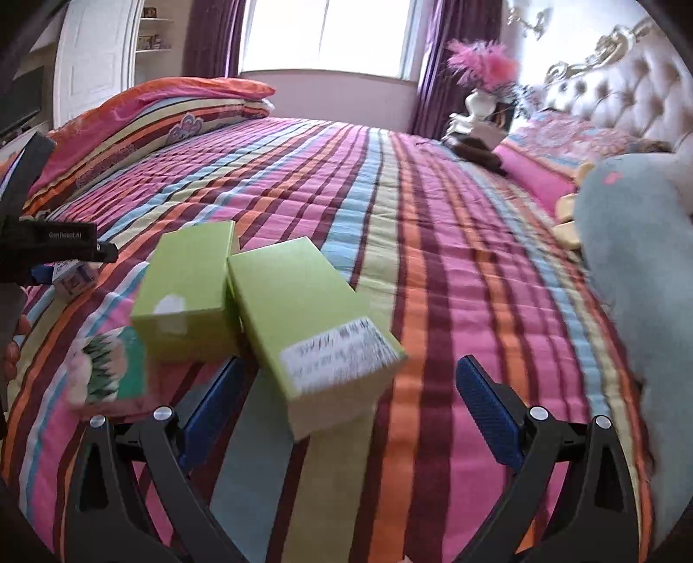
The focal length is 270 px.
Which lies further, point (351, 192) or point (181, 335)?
point (351, 192)

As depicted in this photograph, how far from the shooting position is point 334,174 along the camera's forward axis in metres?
0.407

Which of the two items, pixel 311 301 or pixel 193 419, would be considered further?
pixel 311 301

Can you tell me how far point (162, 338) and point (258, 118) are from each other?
1.167m

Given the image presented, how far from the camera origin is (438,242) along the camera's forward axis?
28.2cm

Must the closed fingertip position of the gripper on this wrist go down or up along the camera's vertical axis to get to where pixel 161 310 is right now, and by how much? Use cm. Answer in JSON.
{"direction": "up", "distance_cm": 2.5}

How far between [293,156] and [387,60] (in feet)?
6.853

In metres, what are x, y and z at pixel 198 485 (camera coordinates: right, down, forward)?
(-0.074, 0.096, 0.086)

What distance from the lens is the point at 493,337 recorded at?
7.34 inches

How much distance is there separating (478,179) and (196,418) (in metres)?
0.676

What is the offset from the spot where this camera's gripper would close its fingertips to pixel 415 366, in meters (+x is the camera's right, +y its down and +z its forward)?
(0.039, 0.014, 0.031)

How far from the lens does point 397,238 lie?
0.274 meters

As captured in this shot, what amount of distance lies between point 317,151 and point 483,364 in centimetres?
51.5

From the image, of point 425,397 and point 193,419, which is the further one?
point 425,397

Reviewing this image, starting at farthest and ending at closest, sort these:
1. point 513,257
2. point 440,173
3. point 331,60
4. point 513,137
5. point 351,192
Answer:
point 331,60
point 513,137
point 440,173
point 351,192
point 513,257

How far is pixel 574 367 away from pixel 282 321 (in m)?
0.242

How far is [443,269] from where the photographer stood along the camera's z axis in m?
0.244

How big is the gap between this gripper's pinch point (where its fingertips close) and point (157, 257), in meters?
0.133

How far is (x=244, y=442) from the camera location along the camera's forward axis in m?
0.110

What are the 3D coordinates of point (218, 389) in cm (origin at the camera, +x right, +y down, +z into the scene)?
(-4.8, 3.8, 8.3)

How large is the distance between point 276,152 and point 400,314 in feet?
1.498

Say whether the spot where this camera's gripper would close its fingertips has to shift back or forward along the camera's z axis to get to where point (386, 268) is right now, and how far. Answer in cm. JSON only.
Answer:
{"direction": "forward", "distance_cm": 10.2}

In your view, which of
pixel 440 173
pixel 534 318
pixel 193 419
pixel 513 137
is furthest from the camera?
pixel 513 137

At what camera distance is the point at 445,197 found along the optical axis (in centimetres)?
40.3

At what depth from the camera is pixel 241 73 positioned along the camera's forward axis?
1787mm

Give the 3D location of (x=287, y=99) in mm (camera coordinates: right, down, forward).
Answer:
(-577, -1696, 1956)

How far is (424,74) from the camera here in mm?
1563
